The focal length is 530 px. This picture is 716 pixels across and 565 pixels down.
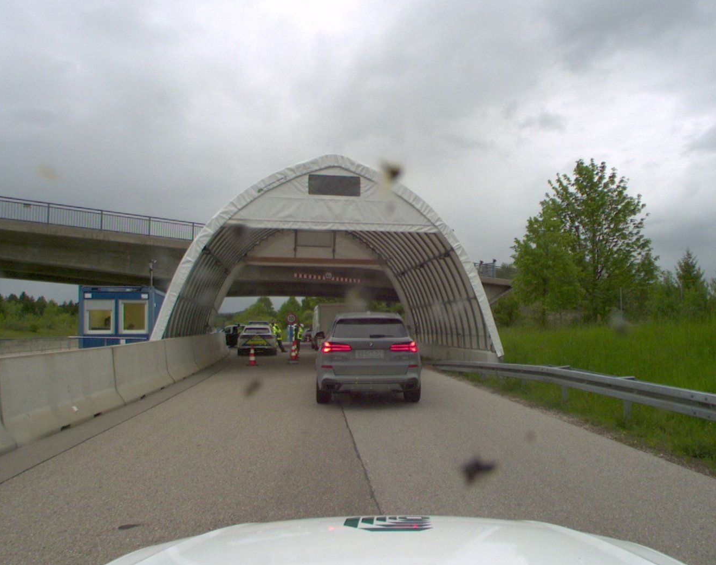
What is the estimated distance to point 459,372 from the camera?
611 inches

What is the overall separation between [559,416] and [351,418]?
134 inches

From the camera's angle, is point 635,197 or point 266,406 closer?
point 266,406

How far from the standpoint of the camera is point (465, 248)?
16976 mm

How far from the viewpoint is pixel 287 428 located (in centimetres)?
751

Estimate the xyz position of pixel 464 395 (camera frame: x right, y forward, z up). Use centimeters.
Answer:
(225, 1075, -234)

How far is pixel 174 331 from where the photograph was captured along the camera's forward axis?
17.7 metres

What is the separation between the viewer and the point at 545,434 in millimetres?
6928

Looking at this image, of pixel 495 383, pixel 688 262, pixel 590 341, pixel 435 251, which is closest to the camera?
pixel 495 383

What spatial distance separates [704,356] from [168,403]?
33.4 feet

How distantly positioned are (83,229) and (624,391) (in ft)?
103

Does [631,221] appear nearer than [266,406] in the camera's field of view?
No

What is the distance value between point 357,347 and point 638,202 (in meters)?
29.0

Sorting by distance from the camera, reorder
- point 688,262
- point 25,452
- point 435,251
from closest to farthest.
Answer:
point 25,452
point 435,251
point 688,262

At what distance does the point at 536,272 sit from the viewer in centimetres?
2649

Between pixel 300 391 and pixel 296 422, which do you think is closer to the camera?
pixel 296 422

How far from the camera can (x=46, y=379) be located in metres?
7.87

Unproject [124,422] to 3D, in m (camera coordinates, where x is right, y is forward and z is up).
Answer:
(-3.65, 8.32, -2.20)

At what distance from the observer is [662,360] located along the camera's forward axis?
1009cm

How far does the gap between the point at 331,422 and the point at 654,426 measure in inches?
186

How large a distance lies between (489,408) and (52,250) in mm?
28546

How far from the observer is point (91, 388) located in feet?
30.3

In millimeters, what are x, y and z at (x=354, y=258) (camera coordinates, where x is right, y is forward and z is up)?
(-105, 26653, 1143)
